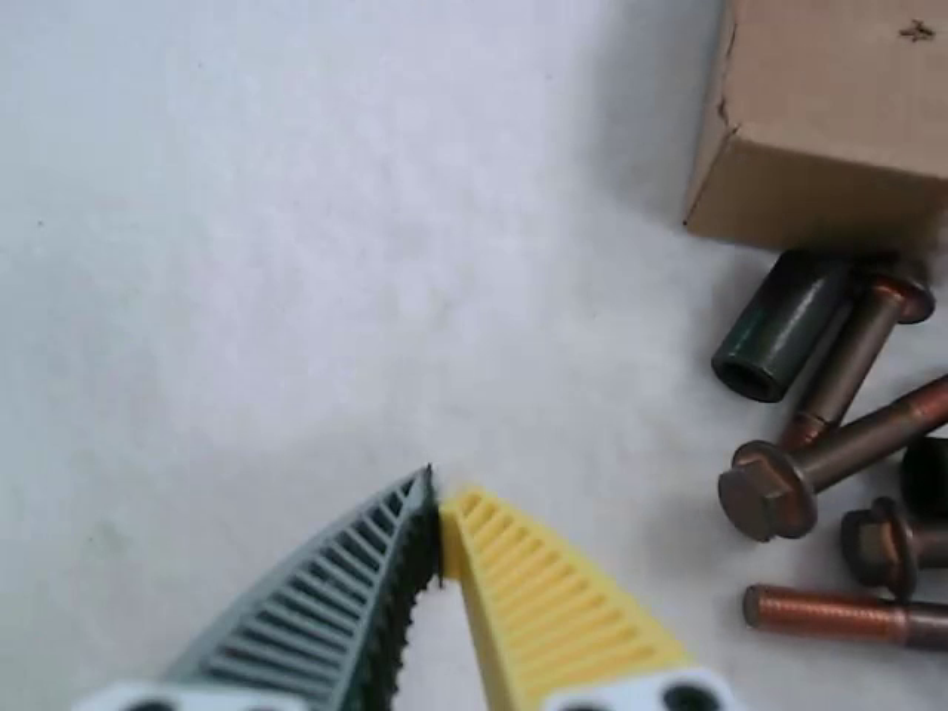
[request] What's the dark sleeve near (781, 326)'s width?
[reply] Just about 0.7 inches.
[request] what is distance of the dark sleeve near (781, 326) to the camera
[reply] Maybe 6.3 inches.
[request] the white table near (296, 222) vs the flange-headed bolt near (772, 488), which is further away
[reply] The white table is further away.
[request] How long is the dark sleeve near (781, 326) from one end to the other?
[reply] My estimate is 1.6 inches.
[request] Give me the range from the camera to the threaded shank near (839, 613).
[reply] Looks like 5.6 inches.
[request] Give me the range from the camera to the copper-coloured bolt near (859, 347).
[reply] That's 6.3 inches.
